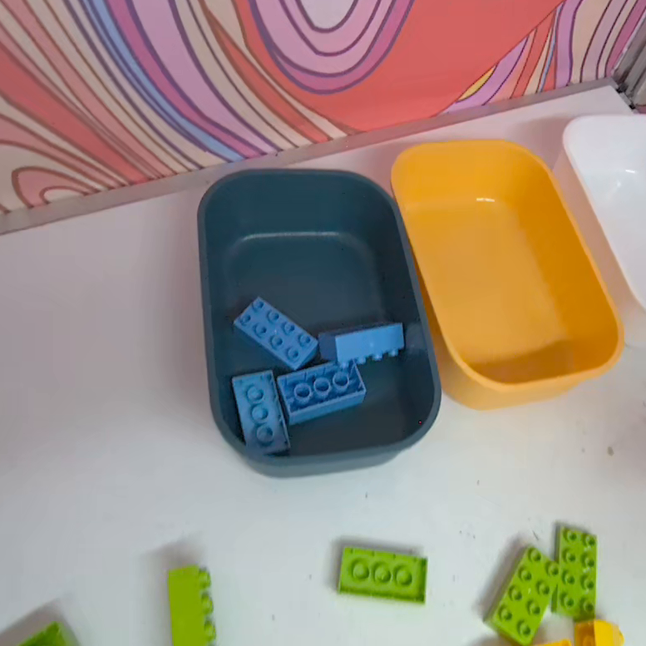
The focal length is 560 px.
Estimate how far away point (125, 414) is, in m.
0.43
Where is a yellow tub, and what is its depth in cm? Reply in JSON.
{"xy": [520, 302], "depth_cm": 54.5}
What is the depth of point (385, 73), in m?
0.58
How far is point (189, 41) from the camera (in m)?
0.46
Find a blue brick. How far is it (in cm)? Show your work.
Pixel: (270, 330)
Edge pixels: (245, 311), (310, 358)
Apparent size = √((310 − 245)² + (358 − 311)²) = 80 px
Actual size ≈ 6.5 cm
Depth = focal length × actual size / apparent size = 560 × 6.5 / 80 = 45.5 cm
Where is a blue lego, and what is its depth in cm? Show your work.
Pixel: (325, 389)
Edge pixels: (283, 402), (360, 377)
Apparent size = √((360 − 283)² + (402 − 377)²) = 81 px
Actual size ≈ 6.4 cm
Depth = focal length × actual size / apparent size = 560 × 6.4 / 81 = 44.2 cm
